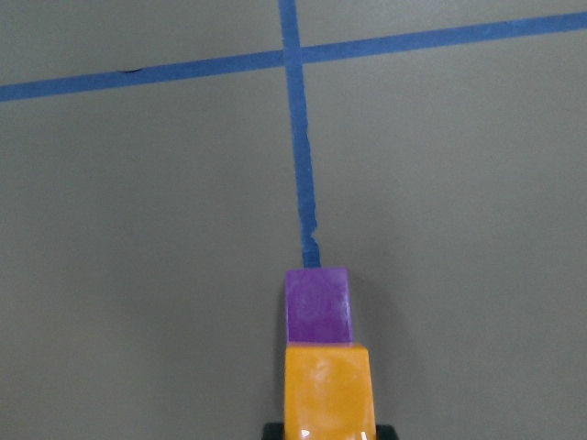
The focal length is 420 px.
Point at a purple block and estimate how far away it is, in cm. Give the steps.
Position in the image: (316, 307)
Endpoints: (285, 306), (350, 306)
Span in the image = 350 - 285 = 65 px
True span: about 3.1 cm
Distance from the camera = focal length * true span / span in the image = 420 * 3.1 / 65 = 20.0 cm
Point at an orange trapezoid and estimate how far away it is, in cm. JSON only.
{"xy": [327, 390], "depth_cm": 15.6}
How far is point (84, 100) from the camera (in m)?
0.251
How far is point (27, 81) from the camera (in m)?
0.255
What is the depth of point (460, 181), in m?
0.229
